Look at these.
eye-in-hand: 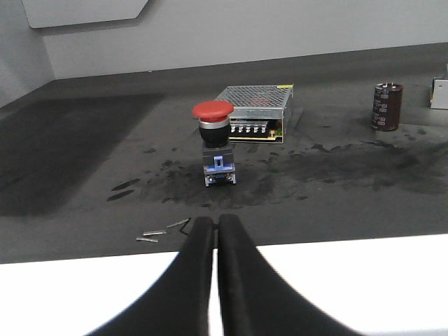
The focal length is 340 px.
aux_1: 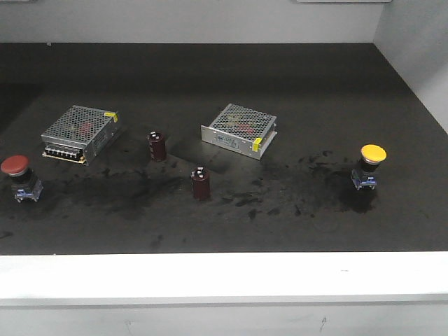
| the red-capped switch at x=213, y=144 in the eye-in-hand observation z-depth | 32.1 cm |
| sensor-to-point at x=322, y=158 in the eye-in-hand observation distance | 36.9 cm |
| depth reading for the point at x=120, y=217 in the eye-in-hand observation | 30.5 cm |
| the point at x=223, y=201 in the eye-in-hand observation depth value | 31.1 cm |
